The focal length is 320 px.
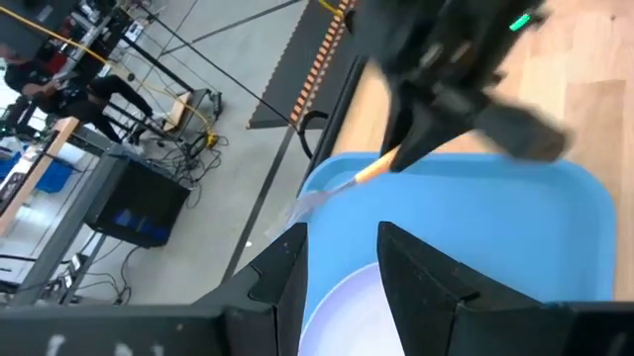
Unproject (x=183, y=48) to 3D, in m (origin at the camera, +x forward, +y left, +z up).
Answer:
(3.648, 1.554, 1.522)

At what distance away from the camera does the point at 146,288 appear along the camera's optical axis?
2.378m

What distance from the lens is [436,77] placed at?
202 millimetres

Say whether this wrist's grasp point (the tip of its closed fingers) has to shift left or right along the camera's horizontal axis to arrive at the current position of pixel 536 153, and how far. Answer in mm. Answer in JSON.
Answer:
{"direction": "right", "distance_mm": 116}

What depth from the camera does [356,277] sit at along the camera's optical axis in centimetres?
37.5

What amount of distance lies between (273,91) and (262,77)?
0.360 metres

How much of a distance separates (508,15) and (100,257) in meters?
3.660

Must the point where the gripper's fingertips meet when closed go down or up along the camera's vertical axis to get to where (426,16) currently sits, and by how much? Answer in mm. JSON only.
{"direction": "up", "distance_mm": 119}

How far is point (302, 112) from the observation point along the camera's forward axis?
1.999 meters

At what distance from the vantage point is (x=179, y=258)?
90.05 inches

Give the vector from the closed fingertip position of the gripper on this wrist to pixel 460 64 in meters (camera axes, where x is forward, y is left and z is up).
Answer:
(0.095, -0.080, 0.094)

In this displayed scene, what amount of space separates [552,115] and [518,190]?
99mm

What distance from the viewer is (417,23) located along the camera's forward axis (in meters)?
0.192

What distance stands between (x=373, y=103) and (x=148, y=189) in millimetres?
2294

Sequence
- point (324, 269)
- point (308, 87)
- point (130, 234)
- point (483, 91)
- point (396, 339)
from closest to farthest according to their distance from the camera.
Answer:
point (483, 91) → point (396, 339) → point (324, 269) → point (308, 87) → point (130, 234)

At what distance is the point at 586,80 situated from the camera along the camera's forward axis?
0.352 m

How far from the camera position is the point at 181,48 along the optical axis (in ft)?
11.986

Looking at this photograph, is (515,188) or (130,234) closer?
(515,188)

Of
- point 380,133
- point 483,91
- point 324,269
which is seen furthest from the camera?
point 380,133

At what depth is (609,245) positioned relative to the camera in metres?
0.263

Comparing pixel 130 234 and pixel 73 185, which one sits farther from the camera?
pixel 73 185

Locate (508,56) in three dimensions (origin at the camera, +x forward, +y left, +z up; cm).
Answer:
(42.1, -25.1, 16.6)

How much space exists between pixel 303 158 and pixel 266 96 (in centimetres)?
66.2

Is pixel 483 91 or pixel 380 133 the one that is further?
pixel 380 133

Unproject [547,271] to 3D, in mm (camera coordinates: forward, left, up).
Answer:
(292, -210, -83)

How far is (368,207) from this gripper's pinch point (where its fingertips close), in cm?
33.4

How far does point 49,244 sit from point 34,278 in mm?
300
